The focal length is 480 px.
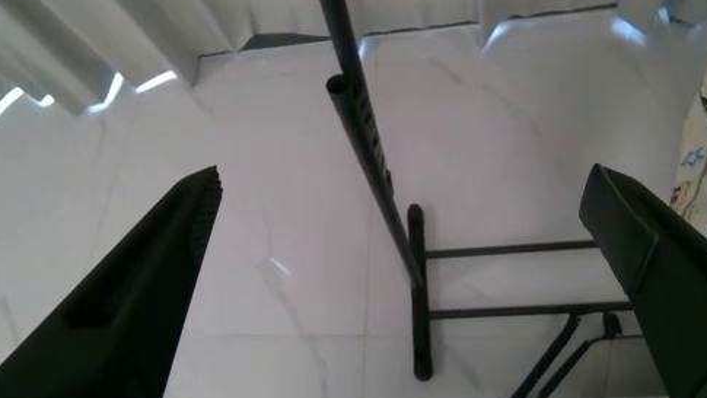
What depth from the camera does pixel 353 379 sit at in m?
1.046

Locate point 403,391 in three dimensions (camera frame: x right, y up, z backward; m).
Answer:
(0.110, -0.415, -1.015)

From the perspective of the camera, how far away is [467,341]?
3.379ft

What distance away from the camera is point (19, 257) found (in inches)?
53.60

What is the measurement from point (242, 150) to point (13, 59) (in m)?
0.712

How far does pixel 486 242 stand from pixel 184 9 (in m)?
1.059

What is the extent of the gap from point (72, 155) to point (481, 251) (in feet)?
4.127

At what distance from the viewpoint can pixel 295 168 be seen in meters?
1.299

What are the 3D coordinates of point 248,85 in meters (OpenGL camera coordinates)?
(-0.315, 0.346, -1.450)

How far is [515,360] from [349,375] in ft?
1.183

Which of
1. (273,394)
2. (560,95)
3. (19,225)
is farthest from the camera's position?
(19,225)

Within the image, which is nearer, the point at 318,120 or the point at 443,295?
the point at 443,295

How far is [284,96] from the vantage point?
1406 millimetres

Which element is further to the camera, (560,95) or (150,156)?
(150,156)

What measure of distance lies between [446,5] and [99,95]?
1107 millimetres

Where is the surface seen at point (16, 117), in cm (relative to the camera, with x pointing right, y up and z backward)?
(-112.1, 27.3, -159.3)

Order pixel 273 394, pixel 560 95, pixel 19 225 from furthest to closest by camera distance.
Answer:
pixel 19 225
pixel 560 95
pixel 273 394

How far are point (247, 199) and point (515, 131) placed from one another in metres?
0.731

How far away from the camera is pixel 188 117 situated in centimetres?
144.6

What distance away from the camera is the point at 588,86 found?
4.009 ft

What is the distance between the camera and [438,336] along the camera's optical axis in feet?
3.436

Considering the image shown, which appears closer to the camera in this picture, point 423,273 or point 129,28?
point 423,273

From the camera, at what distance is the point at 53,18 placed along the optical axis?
131.6 cm
